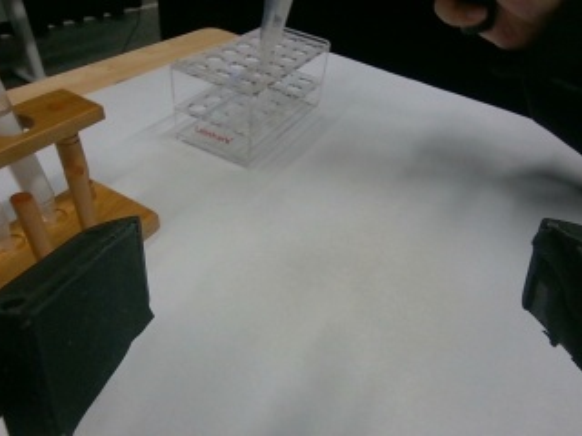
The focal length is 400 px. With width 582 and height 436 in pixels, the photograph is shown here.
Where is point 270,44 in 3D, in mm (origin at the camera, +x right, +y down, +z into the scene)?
(-20, -171, 388)

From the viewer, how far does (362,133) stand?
42.6cm

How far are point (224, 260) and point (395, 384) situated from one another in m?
0.133

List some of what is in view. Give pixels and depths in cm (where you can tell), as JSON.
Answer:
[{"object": "wooden rack", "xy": [2, 137], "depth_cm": 20.4}, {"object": "clear plastic rack", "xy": [250, 89]}]

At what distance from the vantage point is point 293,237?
0.975 ft

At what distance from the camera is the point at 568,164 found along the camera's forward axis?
1.386 feet

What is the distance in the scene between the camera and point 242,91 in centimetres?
31.1

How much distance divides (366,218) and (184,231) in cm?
14.3

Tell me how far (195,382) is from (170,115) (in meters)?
0.287

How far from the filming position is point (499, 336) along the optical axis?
0.250 m

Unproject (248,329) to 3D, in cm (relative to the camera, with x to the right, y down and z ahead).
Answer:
(-2.5, 6.6, 23.5)

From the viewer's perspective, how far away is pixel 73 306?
65mm

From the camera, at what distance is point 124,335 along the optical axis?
0.263 feet

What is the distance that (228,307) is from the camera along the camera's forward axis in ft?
0.804

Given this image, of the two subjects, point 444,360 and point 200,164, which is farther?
point 200,164

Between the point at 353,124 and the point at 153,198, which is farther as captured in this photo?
the point at 353,124

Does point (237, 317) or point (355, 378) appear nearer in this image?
point (355, 378)

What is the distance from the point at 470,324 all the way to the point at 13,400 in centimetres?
25.5
